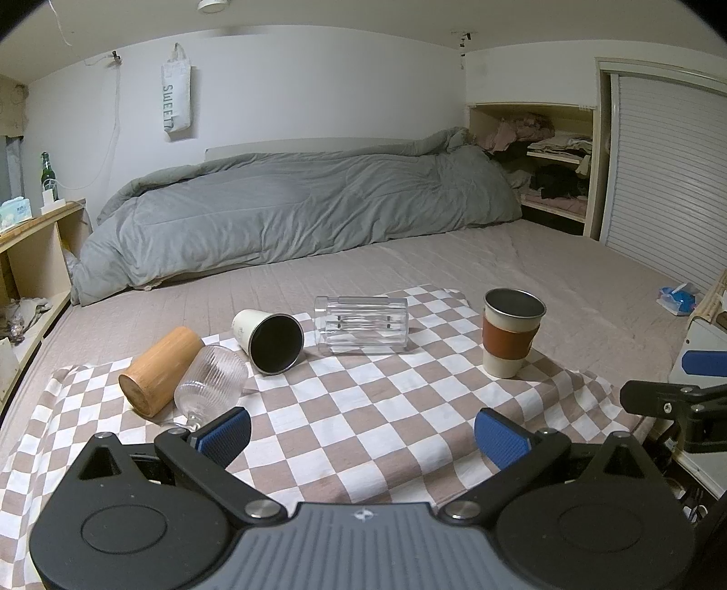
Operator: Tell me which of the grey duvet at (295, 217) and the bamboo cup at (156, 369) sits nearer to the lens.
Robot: The bamboo cup
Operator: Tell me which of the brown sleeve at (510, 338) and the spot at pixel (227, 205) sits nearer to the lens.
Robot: The brown sleeve at (510, 338)
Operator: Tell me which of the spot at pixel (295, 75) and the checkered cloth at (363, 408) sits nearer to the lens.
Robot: The checkered cloth at (363, 408)
